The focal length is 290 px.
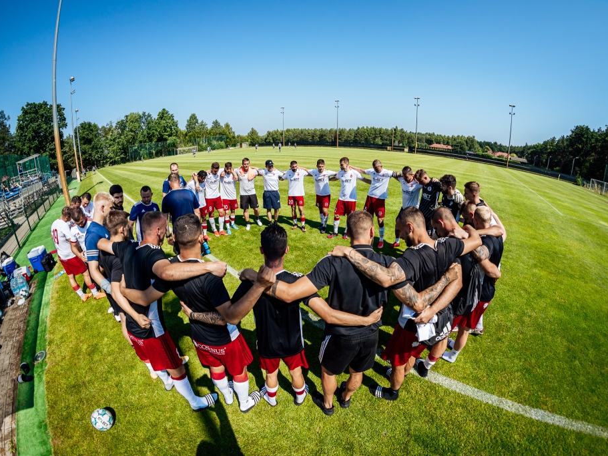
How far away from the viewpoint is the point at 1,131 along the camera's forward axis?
65123 mm

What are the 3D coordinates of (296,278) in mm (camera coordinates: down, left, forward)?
(510, 72, 2964)

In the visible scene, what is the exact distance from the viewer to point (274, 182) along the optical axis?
10227 mm

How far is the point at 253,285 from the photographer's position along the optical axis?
2.67m

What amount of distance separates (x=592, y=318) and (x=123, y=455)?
893 centimetres

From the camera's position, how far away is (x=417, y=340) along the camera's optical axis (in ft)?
11.7

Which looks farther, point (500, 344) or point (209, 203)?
point (209, 203)

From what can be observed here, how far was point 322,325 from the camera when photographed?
5.65 metres

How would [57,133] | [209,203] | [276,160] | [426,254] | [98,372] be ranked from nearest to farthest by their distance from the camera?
[426,254], [98,372], [209,203], [57,133], [276,160]

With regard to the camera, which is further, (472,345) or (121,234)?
(472,345)

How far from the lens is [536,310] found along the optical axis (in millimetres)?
6426

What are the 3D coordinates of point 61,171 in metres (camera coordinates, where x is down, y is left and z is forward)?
(-2.58, 11.01, 13.45)

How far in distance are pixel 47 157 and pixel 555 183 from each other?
5902 centimetres

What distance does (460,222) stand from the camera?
8882 millimetres

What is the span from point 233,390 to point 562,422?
455 centimetres

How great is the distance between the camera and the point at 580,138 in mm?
53875

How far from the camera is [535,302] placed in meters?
6.75

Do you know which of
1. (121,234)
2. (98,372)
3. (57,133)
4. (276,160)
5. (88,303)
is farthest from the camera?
(276,160)

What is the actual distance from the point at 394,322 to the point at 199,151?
6679 centimetres

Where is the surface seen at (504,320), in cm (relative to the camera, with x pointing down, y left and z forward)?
(189, -413, 601)

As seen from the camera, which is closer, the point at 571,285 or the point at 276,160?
the point at 571,285

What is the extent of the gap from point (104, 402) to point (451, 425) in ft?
15.8

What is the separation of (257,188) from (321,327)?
13.1m
